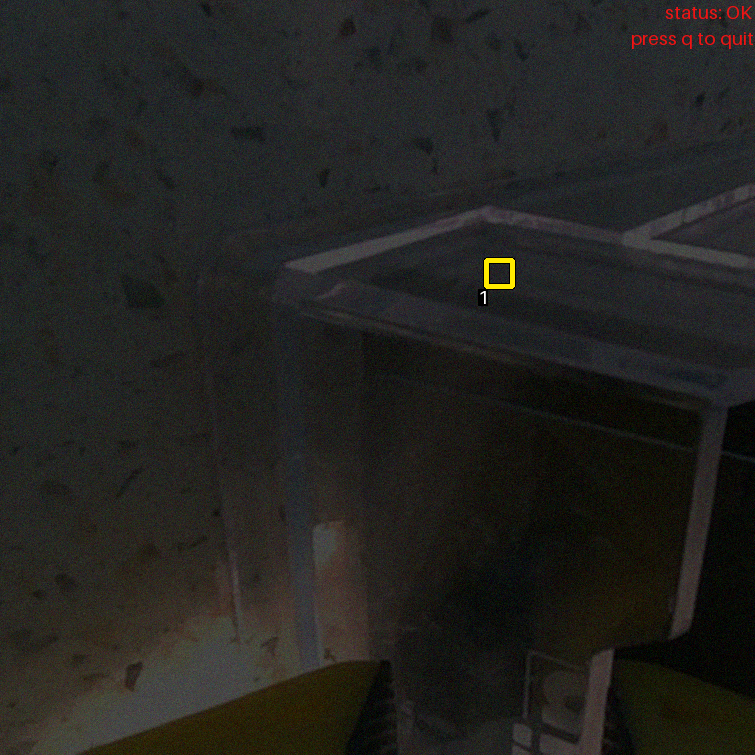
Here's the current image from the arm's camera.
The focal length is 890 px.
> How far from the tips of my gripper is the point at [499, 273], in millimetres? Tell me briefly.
It's 45 mm.
